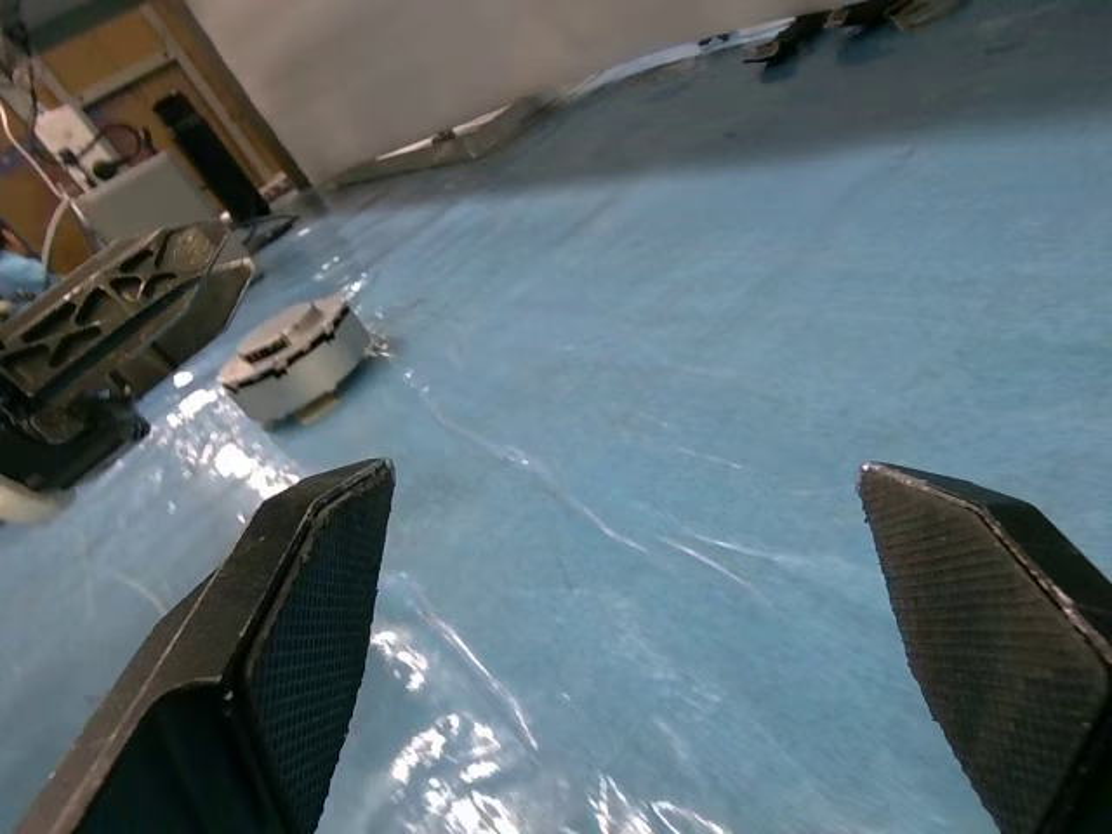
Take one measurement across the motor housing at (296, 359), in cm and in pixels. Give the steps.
Real size ~ 8.5 cm
Edges: (233, 400), (358, 319)
Apparent size = sqrt((358 - 233)**2 + (400 - 319)**2) = 149 px
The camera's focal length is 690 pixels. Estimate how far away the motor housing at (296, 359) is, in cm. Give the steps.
Distance = focal length * real size / apparent size = 690 * 8.5 / 149 = 39.4 cm
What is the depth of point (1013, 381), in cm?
18.7
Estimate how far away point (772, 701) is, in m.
0.152
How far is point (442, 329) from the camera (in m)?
0.405
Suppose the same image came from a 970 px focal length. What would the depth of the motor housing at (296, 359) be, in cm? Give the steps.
Distance = focal length * real size / apparent size = 970 * 8.5 / 149 = 55.3 cm
